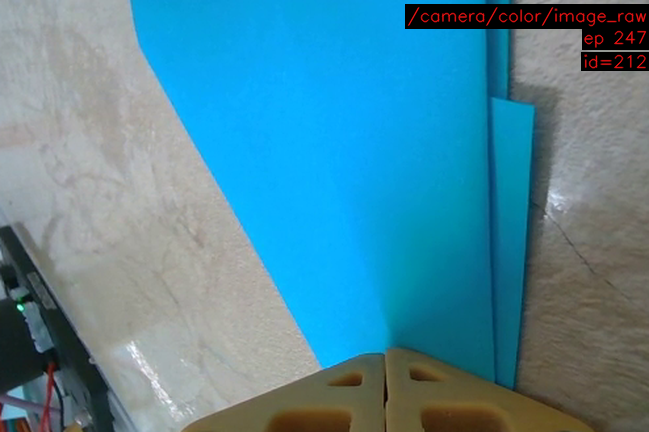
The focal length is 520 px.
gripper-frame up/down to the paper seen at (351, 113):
up 4.6 cm
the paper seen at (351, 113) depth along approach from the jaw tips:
0.9 cm
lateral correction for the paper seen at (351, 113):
left 0.6 cm
